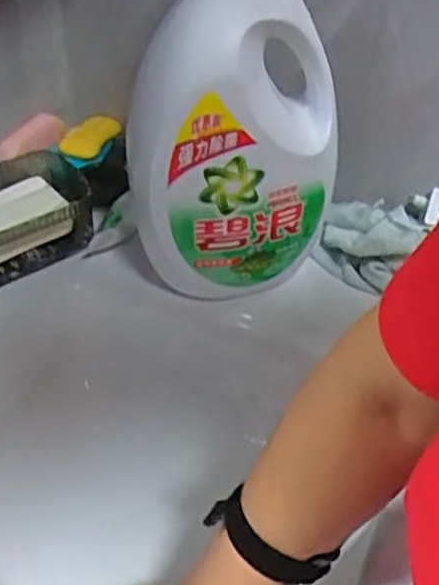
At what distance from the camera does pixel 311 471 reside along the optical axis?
1.290 feet

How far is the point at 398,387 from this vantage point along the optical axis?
1.149 ft

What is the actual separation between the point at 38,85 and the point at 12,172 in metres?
0.149

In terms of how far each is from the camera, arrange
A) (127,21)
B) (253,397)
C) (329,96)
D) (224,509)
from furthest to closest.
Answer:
(127,21), (253,397), (329,96), (224,509)

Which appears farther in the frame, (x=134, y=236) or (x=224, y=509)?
(x=134, y=236)

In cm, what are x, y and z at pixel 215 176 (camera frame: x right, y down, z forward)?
(-0.2, -8.9, 55.3)

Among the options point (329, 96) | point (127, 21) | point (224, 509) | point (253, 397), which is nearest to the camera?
point (224, 509)

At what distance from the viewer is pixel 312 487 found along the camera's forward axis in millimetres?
396

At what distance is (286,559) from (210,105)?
1.018 feet

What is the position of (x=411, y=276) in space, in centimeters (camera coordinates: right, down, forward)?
(9.2, -0.8, 33.1)

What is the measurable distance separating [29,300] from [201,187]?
20.5cm

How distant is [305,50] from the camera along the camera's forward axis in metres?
0.542

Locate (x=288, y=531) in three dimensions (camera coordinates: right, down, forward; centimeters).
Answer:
(4.1, 14.2, 41.1)

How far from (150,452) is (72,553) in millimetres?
106

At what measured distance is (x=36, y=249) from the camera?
0.662 m

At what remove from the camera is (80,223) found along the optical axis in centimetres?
67.8

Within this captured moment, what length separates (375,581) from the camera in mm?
491

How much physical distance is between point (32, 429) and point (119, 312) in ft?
0.417

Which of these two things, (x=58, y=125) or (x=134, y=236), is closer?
(x=134, y=236)

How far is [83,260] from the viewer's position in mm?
680

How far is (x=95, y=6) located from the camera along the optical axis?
2.291 ft

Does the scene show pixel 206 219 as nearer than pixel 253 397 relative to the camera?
Yes

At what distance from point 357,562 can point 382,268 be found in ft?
0.883
